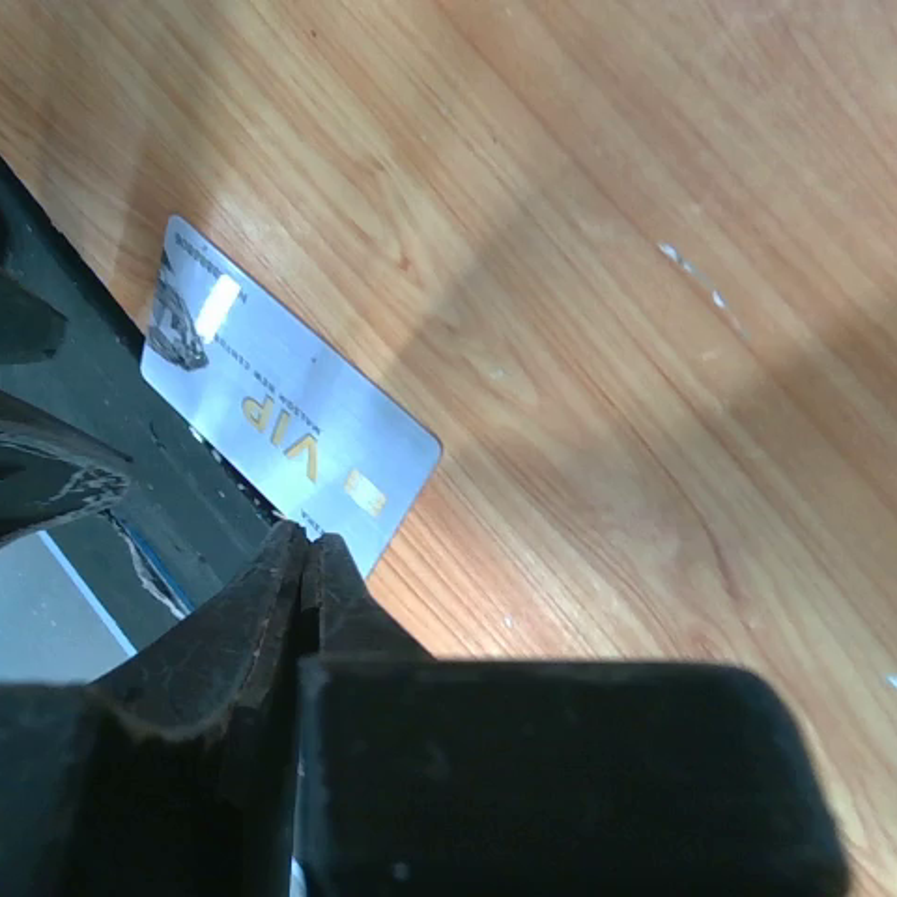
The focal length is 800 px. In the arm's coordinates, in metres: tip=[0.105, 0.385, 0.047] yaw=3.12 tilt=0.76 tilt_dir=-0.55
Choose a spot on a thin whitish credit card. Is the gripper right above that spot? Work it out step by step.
Thin whitish credit card: at (333, 453)
Going straight down, the gripper lands at: (410, 469)
Error right in the image ≈ -0.022 m
Error up in the image ≈ -0.004 m
Image right, in the arm's axes = (cos(yaw), sin(yaw)) = (cos(3.12), sin(3.12)) = (-1.000, 0.022)
Image up, in the arm's axes = (-sin(yaw), cos(yaw)) = (-0.022, -1.000)
Move = error right * image right + error up * image up = -0.022 * (-1.000, 0.022) + (-0.004) * (-0.022, -1.000) = (0.022, 0.004) m
Goal = tip + move = (0.105, 0.385) + (0.022, 0.004) = (0.127, 0.389) m
Length of the move = sqrt(0.022^2 + 0.004^2) = 0.022 m
Lined up (within 0.02 m)? 0.022 >= 0.02, so no
